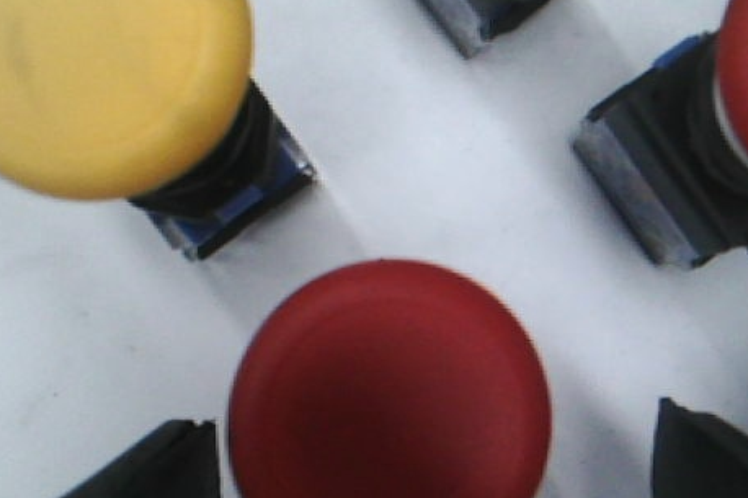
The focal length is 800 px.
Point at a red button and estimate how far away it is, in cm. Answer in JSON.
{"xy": [391, 400], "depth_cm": 9.3}
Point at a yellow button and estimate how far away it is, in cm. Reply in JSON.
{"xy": [90, 49], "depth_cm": 9.3}
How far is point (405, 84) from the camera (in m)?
0.170
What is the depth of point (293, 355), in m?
0.093
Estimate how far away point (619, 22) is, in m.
0.173
